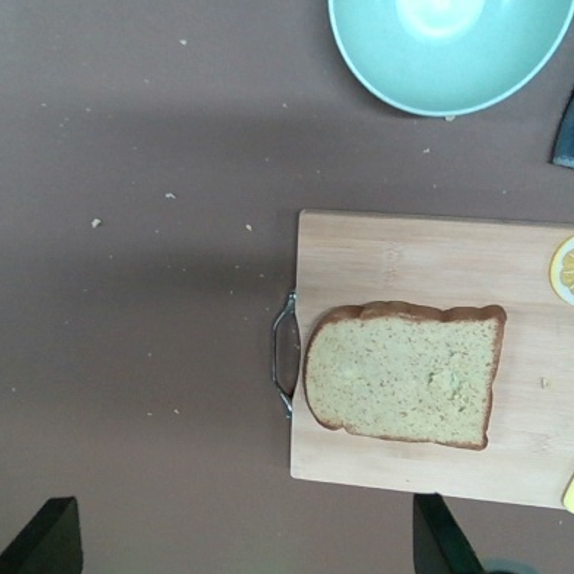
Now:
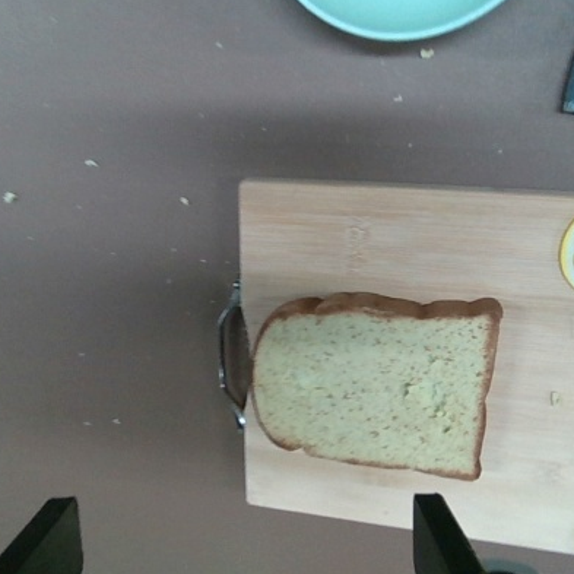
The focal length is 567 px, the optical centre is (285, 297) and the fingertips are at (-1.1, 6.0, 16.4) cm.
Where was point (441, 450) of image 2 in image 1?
[457, 426]
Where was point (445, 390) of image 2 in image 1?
[461, 378]
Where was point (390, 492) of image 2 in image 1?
[413, 464]
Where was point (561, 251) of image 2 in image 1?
[551, 269]
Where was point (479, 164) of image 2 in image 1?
[488, 201]
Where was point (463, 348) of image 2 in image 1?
[476, 344]
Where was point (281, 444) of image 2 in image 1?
[326, 425]
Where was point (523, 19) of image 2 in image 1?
[523, 96]
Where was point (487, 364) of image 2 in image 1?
[494, 356]
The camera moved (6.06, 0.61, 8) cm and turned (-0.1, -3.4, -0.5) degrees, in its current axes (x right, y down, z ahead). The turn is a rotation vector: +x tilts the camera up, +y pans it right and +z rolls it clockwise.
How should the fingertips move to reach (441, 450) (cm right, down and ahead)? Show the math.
Same point in image 1: (457, 426)
Lens distortion: small
With the camera's turn undone = (457, 426) rotated by (0.1, 3.4, 0.5) degrees = (493, 429)
Disparity in x = 493 − 441 = 52 px
Pixels from centre = 493 − 285 = 208 px
Depth = (focal length × move right − pixels from centre × move ahead) / disparity = (567 × 6.06 − 208 × 8) / 52 = (3436.02 − 1664) / 52 = 1772.02 / 52 = 34.1 cm
Right of the camera = (x − centre x) × depth / focal length = (441 − 285) × 34.1 / 567 = 9.4 cm
Down from the camera = (y − centre y) × depth / focal length = (450 − 297) × 34.1 / 567 = 9.2 cm
Offset = (right, down, depth) − fingertips = (9.4, 9.2, 34.1) − (-1.1, 6.0, 16.4) = (10.5, 3.2, 17.7) cm
Between the fingers? no
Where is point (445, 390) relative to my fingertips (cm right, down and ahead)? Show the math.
Same point in image 1: (461, 378)
Lens distortion: small
With the camera's turn undone = (461, 378) rotated by (0.1, 3.4, 0.5) degrees = (498, 380)
Disparity in x = 498 − 445 = 53 px
Pixels from centre = 498 − 285 = 213 px
Depth = (focal length × move right − pixels from centre × move ahead) / disparity = (567 × 6.06 − 213 × 8) / 53 = (3436.02 − 1704) / 53 = 1732.02 / 53 = 32.7 cm
Right of the camera = (x − centre x) × depth / focal length = (445 − 285) × 32.7 / 567 = 9.2 cm
Down from the camera = (y − centre y) × depth / focal length = (390 − 297) × 32.7 / 567 = 5.4 cm
Offset = (right, down, depth) − fingertips = (9.2, 5.4, 32.7) − (-1.1, 6.0, 16.4) = (10.3, -0.6, 16.3) cm
Between the fingers? no
